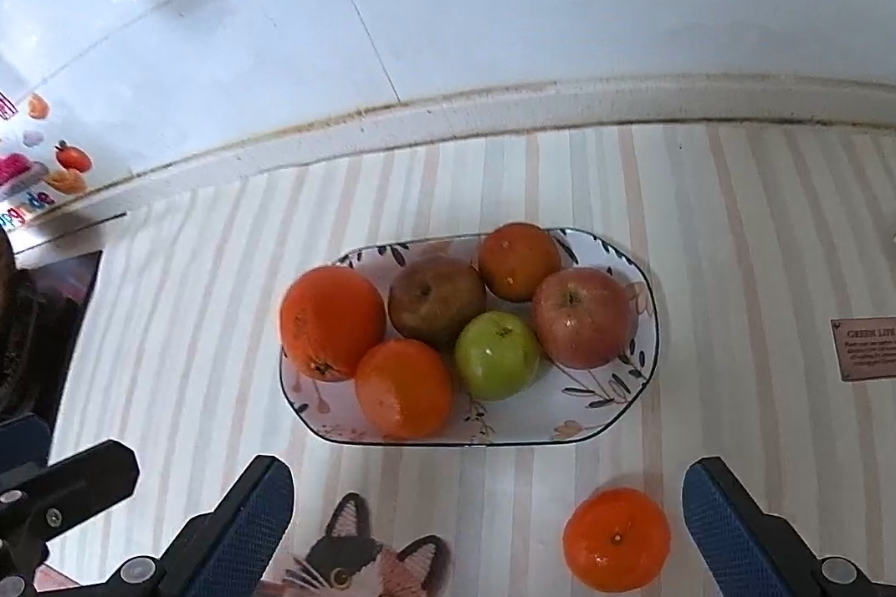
Input: For the green apple at x=496, y=349, the stationary target, which direction must the brown label be moved horizontally in the image?
Output: Left
Input: The orange fruit at x=333, y=314: which way does the green apple at x=496, y=349 have to move to get there, right or left?
Output: Left
Input: Compared with 8 centimetres, is the reddish apple at x=580, y=307 narrower?
Output: Yes
Input: Does the green apple at x=496, y=349 span less than 3 centimetres in width?
Output: No
Input: To reach the plate at x=565, y=405, which way would the orange fruit at x=333, y=314 need to slide across the image, right or left?
Output: Right
Input: Against the plate at x=565, y=405, is the reddish apple at x=580, y=307 down or up in the picture?
Output: Up
Input: Relative to the reddish apple at x=580, y=307, how far left/right, up/down and forward/back is the orange fruit at x=333, y=314, using the camera's directions?
Output: Left by 15.2 centimetres, down by 0.4 centimetres and forward by 2.7 centimetres
